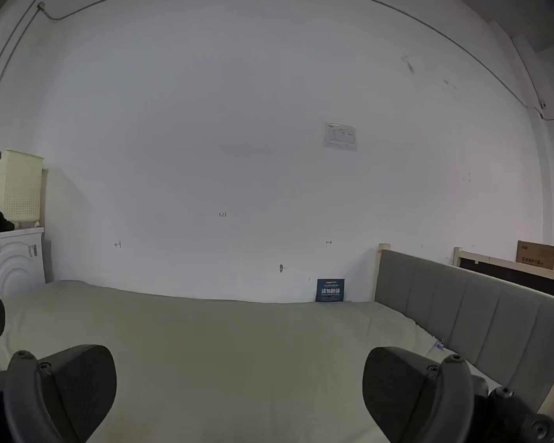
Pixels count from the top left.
Operator: Estimate depth: pixel (x=303, y=185). Roughly is fine. Don't use digits.
Robot: One hundred twenty-six centimetres.
Operator: distance camera pixel (x=291, y=148)
Roughly is fine. Don't use digits.
Robot: One hundred twenty-five centimetres.
Operator: does pixel (x=57, y=190) sit further than 200 centimetres away from the lens
Robot: Nope.
Operator: Find the depth of pixel (x=150, y=261). Roughly is fine. Don't use digits.
Robot: One hundred twelve centimetres.
Operator: How far into the scene is pixel (x=209, y=170), counting from the camera? Roughly is fine. Don't use digits.
Robot: One hundred eighteen centimetres.
Operator: Please tell me the depth of pixel (x=225, y=401) as seen from the camera. Roughly is fine. Don't use digits.
Robot: Forty-one centimetres.
Operator: How far does pixel (x=257, y=228) lie from the point of view of this shot? Roughly is fine. Don't use digits.
Robot: One hundred twenty-two centimetres.
